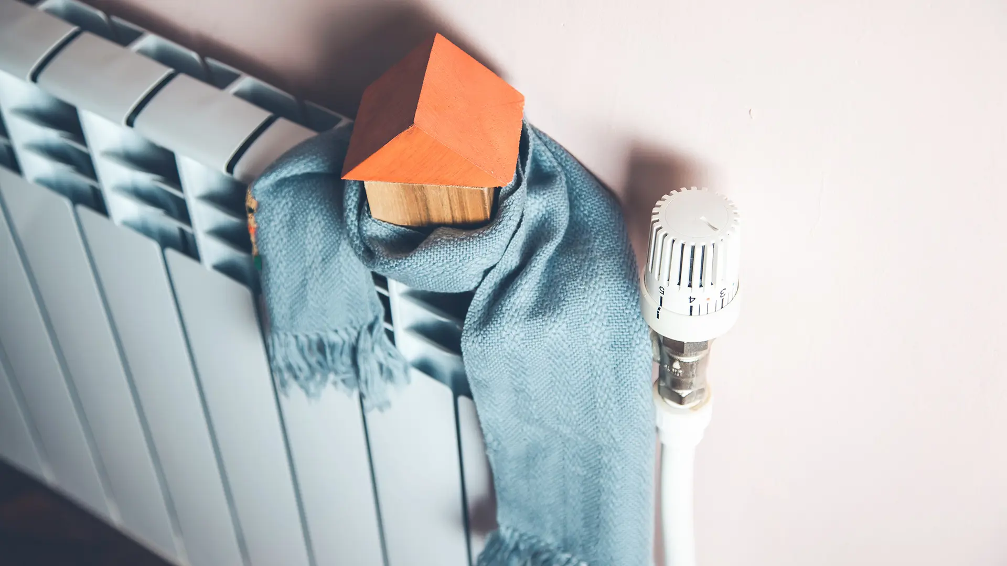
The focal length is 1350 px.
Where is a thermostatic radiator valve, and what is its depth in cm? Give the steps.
Position in the image: (691, 286)
Edges: (679, 405), (699, 189)
Size in pixels = √((699 − 679)² + (405 − 189)²) = 217 px
Actual size ≈ 11.2 cm
Depth = focal length × actual size / size in pixels = 1350 × 11.2 / 217 = 69.7 cm
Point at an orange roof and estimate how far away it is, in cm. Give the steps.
Position in the image: (437, 122)
Edges: (351, 138), (522, 110)
Size in pixels = √((522 − 351)² + (138 − 110)²) = 173 px
Actual size ≈ 9.2 cm
Depth = focal length × actual size / size in pixels = 1350 × 9.2 / 173 = 71.8 cm
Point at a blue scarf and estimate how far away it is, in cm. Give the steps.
Position in the image: (509, 335)
Edges: (282, 157), (651, 483)
Size in pixels = √((651 − 282)² + (483 − 157)²) = 492 px
Actual size ≈ 28.7 cm
Depth = focal length × actual size / size in pixels = 1350 × 28.7 / 492 = 78.8 cm
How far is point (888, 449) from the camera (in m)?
0.776
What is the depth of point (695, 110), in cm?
72.3
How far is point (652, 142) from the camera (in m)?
0.753
